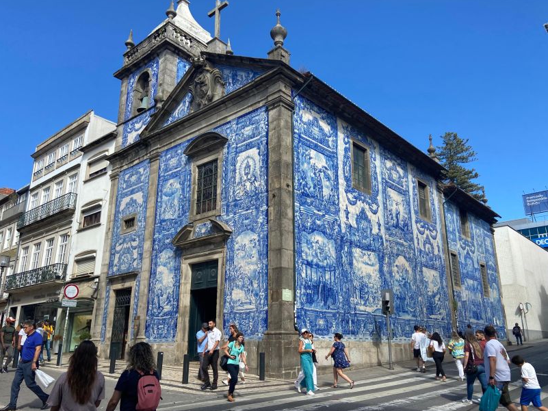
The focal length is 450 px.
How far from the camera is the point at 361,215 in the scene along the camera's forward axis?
16.7m

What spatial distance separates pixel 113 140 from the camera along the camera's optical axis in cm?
2290

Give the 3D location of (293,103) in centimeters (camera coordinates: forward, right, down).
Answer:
(1468, 62, -330)

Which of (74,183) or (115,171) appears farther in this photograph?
(74,183)

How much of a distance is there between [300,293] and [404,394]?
440 centimetres

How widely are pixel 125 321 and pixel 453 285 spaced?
50.5 ft

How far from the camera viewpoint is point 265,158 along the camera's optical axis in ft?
46.9

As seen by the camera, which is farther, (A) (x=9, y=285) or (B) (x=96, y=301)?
(A) (x=9, y=285)

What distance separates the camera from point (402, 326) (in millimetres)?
17395

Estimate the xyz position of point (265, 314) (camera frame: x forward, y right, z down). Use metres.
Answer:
(12.72, -0.23, 3.08)

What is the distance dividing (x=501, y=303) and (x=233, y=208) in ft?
70.5

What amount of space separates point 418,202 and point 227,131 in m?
10.3

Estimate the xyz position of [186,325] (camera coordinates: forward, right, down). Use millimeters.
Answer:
(15114, -2924, 3998)

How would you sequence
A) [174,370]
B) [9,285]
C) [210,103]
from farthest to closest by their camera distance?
[9,285], [210,103], [174,370]

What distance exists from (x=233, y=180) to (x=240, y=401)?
7978mm

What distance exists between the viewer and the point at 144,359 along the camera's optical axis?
3.92 meters

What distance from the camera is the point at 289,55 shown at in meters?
15.1

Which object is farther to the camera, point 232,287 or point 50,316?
point 50,316

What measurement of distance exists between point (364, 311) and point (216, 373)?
7.00 meters

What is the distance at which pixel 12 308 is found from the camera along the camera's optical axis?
92.4 ft

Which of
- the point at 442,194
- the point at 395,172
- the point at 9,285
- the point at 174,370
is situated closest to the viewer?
the point at 174,370

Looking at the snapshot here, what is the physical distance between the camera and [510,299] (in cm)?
3191

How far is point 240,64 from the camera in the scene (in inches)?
632
